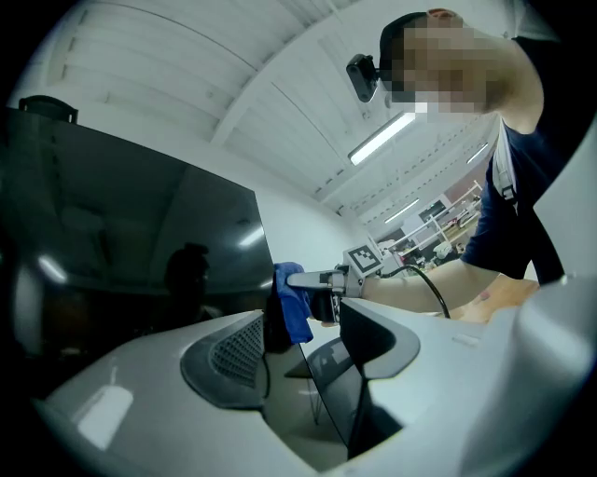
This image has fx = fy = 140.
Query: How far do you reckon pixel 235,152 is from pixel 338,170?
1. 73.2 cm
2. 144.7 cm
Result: 2.
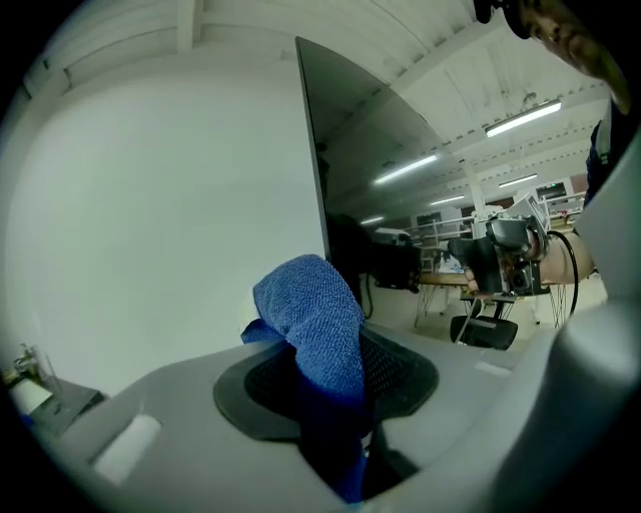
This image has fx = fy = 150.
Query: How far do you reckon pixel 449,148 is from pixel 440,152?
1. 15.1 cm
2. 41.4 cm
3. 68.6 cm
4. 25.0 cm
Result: 2.
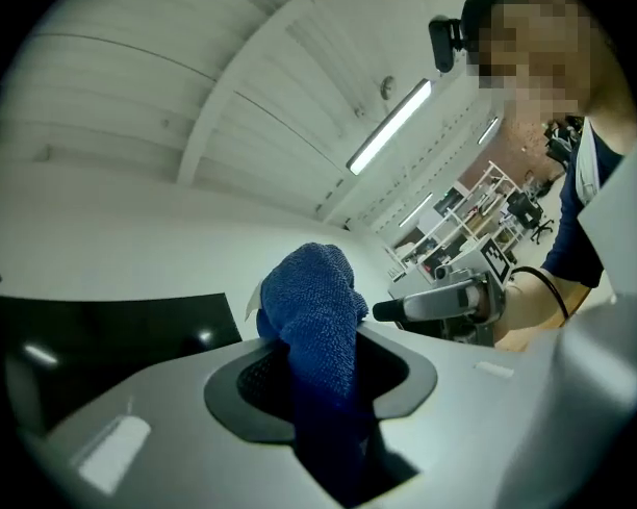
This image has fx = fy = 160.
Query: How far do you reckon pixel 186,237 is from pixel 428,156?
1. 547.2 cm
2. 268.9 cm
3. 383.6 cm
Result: 3.
